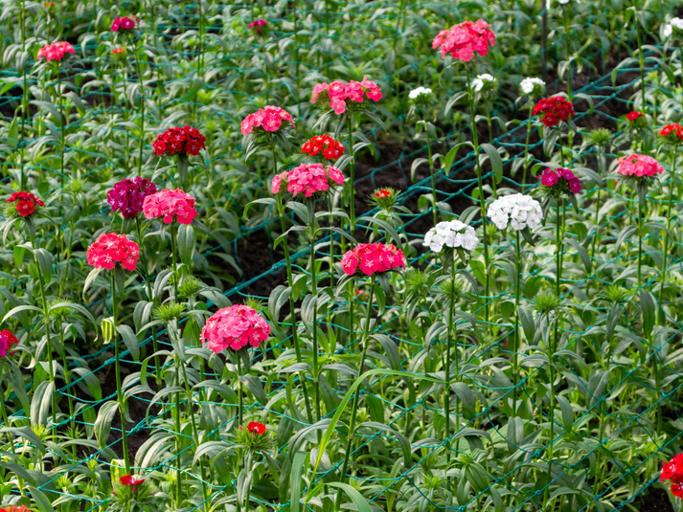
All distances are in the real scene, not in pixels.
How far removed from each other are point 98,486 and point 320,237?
1.63 metres

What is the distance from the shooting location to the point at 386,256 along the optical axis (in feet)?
8.51

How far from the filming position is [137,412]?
369 cm

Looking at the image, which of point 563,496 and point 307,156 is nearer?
point 563,496

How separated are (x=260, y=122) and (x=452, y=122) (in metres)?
2.35

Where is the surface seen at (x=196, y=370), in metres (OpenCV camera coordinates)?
(-0.52, 0.41, 3.28)

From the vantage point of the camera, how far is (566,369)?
3.23m

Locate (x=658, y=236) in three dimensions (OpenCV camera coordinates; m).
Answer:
(1.47, -0.09, 4.14)

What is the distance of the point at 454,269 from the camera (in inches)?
108

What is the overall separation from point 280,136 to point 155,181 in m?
1.29

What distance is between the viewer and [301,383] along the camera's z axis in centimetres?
293

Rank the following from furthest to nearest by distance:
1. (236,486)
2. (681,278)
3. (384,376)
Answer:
(681,278), (384,376), (236,486)

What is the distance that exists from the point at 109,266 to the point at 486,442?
55.5 inches

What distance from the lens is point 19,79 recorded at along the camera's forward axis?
479 centimetres

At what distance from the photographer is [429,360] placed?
3194mm

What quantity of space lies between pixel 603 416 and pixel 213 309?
1797 millimetres

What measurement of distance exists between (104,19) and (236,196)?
158 centimetres

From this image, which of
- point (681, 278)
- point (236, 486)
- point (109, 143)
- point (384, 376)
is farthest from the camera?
point (109, 143)

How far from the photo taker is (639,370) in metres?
3.40

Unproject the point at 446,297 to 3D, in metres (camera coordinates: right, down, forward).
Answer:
(0.37, 0.14, 3.16)

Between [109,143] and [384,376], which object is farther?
[109,143]

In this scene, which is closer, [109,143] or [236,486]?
[236,486]

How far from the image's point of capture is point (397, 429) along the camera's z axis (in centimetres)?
310
